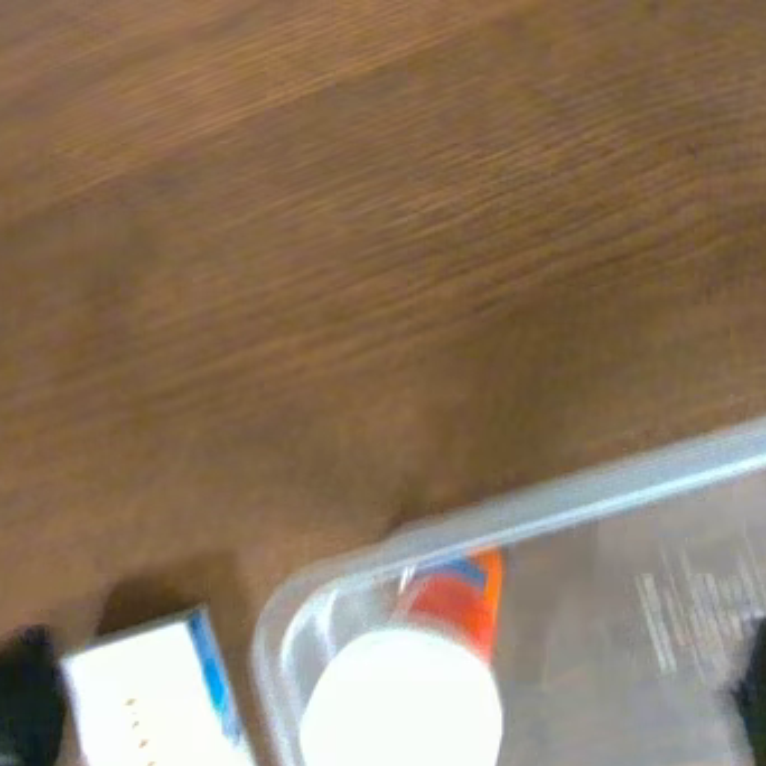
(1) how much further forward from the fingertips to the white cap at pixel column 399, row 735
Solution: Close to 0.020 meters.
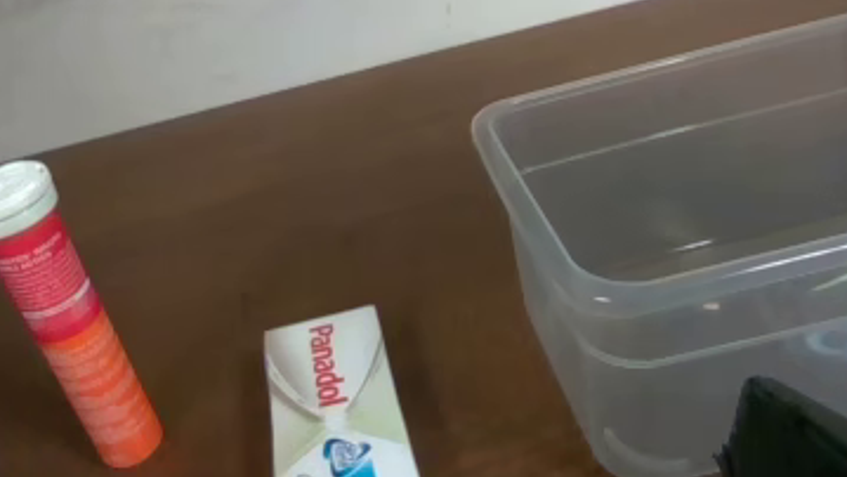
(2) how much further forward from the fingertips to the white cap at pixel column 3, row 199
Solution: Close to 0.149 meters.
